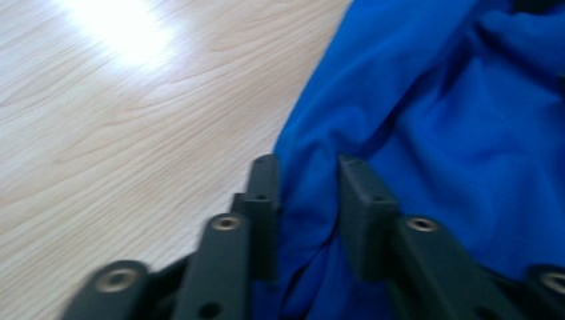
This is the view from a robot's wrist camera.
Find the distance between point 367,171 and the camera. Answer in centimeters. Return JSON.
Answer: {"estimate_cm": 8.7}
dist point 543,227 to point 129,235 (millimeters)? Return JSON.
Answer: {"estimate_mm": 144}
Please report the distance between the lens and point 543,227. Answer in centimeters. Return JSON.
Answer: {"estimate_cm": 8.8}
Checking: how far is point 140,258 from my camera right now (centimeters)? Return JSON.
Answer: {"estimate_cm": 11.1}
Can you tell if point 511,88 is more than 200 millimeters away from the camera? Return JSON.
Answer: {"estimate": false}
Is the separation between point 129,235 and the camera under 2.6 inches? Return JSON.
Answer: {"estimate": false}
